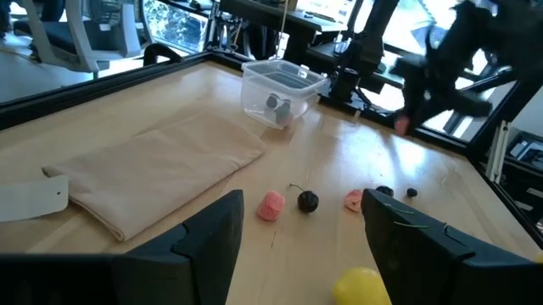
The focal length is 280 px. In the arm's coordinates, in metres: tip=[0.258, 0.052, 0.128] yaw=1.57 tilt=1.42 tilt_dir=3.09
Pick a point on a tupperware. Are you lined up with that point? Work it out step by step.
Tupperware: pixel (280, 85)
Where the gripper would land if it went straight down: below the picture
Gap right in the picture ≈ 0.016 m
Gap up in the picture ≈ 0.360 m
Picture right, in the arm's axes = (cos(yaw), sin(yaw)) = (cos(1.57), sin(1.57)) = (0.001, 1.000)
Picture up, in the arm's axes = (-sin(yaw), cos(yaw)) = (-1.000, 0.001)
Move = gap right × picture right + gap up × picture up = 0.016 × (0.001, 1.000) + 0.360 × (-1.000, 0.001) = (-0.360, 0.016) m
New position = tip + move = (0.258, 0.052) + (-0.360, 0.016) = (-0.102, 0.068) m
Distance to move = √((-0.360)² + 0.016²) = 0.360 m
Lined up (within 0.02 m)? 0.360 ≥ 0.02, so no
